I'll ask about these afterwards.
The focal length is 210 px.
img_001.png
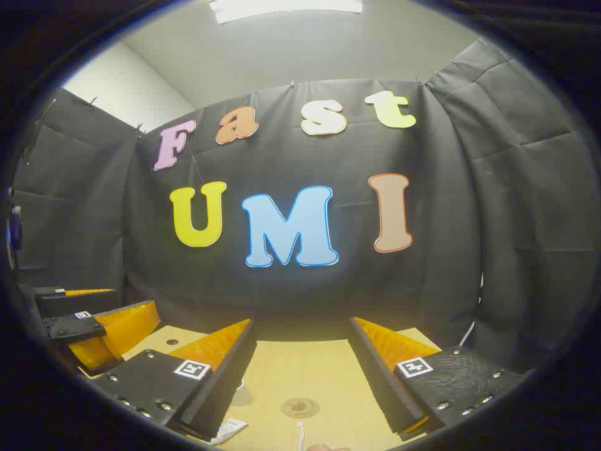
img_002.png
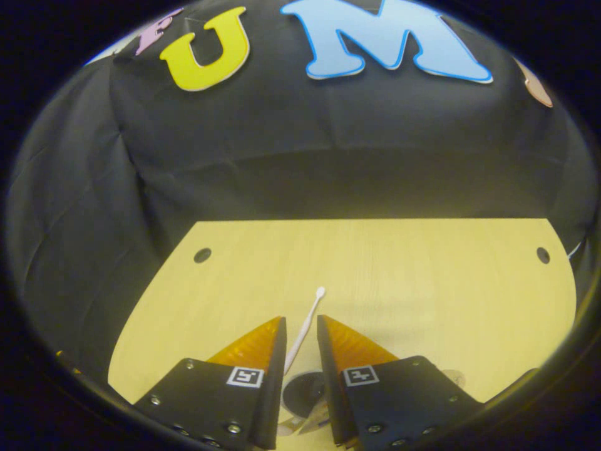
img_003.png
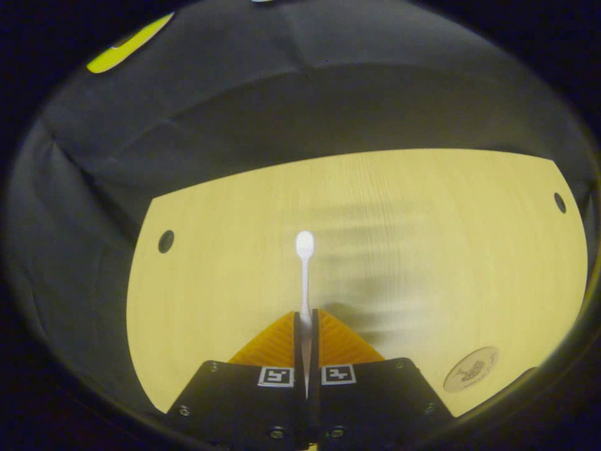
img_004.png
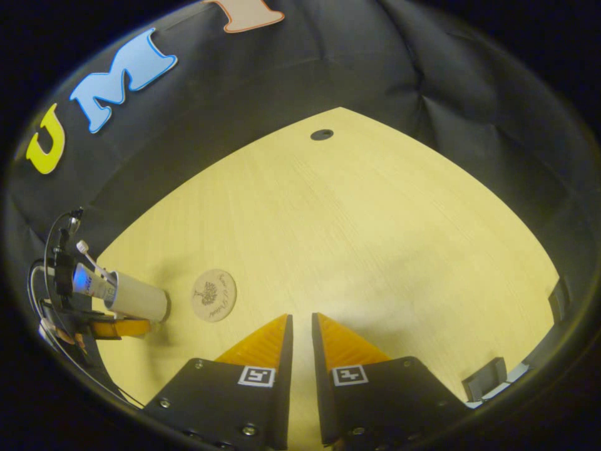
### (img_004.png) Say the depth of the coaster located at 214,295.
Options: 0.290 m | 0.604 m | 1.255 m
0.290 m

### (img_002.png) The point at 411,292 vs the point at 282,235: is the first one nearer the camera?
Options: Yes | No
Yes

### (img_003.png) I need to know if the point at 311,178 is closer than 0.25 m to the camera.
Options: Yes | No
No

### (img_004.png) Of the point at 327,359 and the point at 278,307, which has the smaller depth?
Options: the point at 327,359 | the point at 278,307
the point at 327,359

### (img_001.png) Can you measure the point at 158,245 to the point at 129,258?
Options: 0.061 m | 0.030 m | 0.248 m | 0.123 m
0.248 m

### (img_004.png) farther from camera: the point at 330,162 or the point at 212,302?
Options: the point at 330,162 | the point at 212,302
the point at 330,162

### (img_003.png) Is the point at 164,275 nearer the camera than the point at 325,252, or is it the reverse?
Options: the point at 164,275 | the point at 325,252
the point at 325,252

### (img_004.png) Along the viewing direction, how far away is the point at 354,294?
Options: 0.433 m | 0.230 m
0.230 m

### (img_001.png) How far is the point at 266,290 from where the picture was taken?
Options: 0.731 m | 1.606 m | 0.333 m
0.731 m

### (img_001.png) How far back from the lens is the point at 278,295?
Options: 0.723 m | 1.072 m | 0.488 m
0.723 m

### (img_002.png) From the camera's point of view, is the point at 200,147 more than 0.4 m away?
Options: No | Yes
Yes

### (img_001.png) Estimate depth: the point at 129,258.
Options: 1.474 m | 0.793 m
0.793 m

